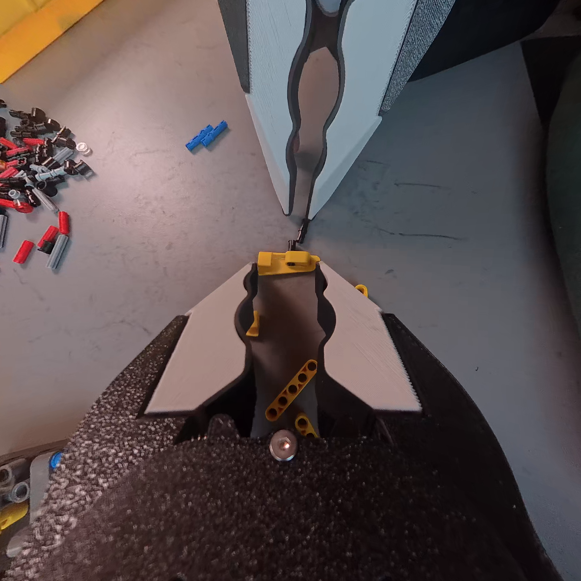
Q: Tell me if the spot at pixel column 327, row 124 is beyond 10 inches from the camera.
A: No
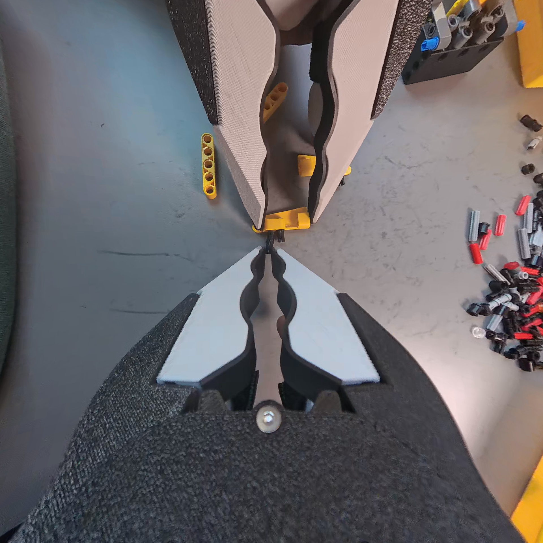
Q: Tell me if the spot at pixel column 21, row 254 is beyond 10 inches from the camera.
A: No
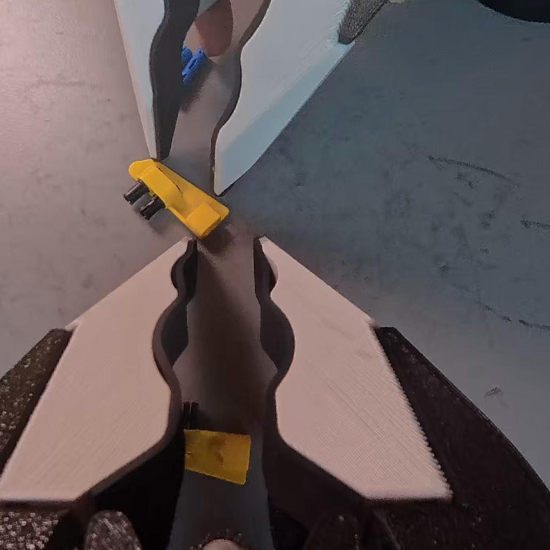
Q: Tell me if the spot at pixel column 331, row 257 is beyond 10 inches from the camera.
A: No
